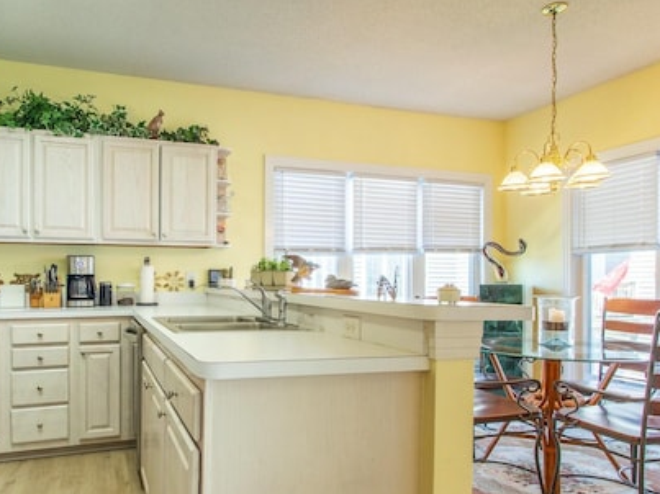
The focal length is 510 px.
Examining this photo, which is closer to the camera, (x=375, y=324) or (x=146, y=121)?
(x=375, y=324)

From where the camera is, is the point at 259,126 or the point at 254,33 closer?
the point at 254,33

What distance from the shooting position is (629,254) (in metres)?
4.33

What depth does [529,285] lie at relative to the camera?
507 centimetres

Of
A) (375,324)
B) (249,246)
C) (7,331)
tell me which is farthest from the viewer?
(249,246)

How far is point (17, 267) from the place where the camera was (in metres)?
3.45

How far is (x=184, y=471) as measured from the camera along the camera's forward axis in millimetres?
1369

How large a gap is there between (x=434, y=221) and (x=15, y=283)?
3.71 metres

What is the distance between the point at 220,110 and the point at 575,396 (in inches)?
130

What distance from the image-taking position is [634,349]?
284 cm

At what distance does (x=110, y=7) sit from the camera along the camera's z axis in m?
2.95

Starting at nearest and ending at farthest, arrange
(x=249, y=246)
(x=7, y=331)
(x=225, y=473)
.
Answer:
(x=225, y=473)
(x=7, y=331)
(x=249, y=246)

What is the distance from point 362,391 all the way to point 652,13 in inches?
124

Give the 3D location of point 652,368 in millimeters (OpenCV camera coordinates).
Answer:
(1370, 533, 2343)

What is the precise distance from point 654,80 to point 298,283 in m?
3.07

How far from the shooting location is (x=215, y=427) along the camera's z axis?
1.29 metres

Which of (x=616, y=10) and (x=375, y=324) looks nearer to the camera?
(x=375, y=324)

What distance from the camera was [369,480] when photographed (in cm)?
147

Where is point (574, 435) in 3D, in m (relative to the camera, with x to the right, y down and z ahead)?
(1.73, 1.37, 3.81)

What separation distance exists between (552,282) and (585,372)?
0.82 metres

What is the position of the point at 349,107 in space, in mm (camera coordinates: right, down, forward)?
(153, -1255, 4756)

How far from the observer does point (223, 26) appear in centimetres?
324

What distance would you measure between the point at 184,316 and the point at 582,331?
3.53 meters
